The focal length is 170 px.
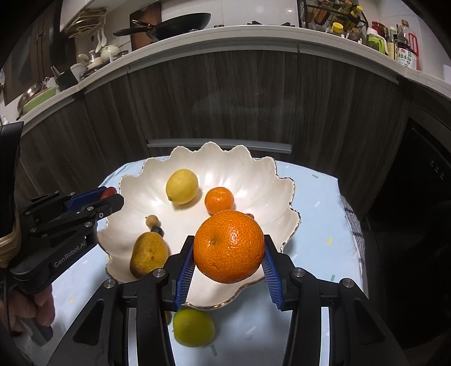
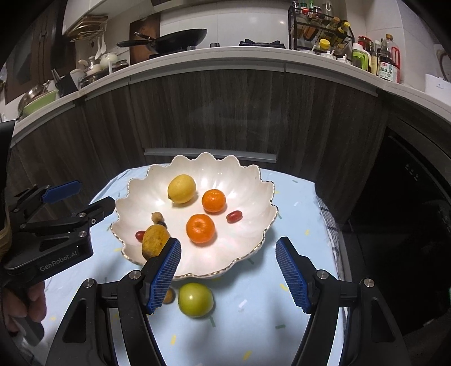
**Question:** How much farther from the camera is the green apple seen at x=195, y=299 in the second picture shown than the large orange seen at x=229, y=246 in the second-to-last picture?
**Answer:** 3.3 inches

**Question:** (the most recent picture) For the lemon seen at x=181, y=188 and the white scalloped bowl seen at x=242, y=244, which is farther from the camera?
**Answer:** The lemon

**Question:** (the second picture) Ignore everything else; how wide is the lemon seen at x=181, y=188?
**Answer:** Roughly 2.2 inches

